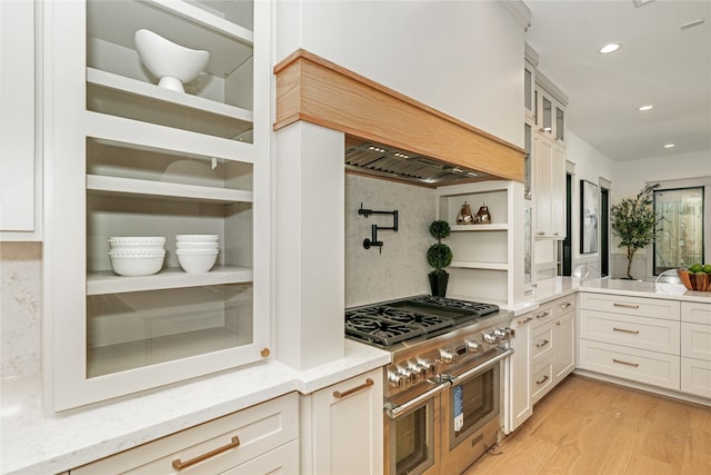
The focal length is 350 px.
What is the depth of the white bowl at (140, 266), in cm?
110.5
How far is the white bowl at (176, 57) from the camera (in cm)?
118.8
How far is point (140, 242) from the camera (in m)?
1.12
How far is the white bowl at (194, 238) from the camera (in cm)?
124.8
